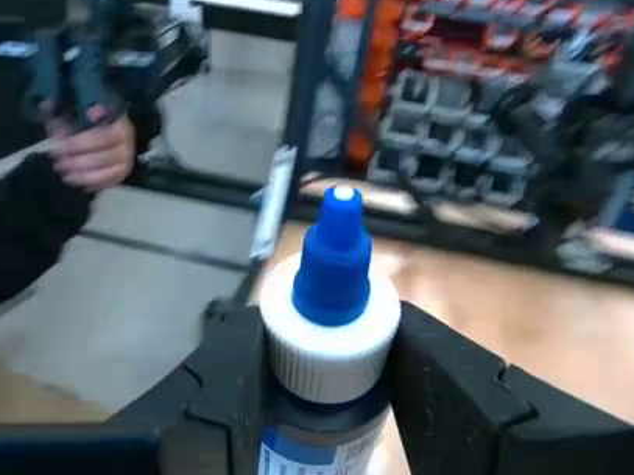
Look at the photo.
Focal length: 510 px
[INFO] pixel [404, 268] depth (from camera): 0.662 m
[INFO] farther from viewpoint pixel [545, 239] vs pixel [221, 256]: pixel [221, 256]
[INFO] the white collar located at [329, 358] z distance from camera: 0.089 m
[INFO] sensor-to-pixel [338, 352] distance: 0.089 m
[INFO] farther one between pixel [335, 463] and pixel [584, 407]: pixel [335, 463]
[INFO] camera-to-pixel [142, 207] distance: 2.230 m
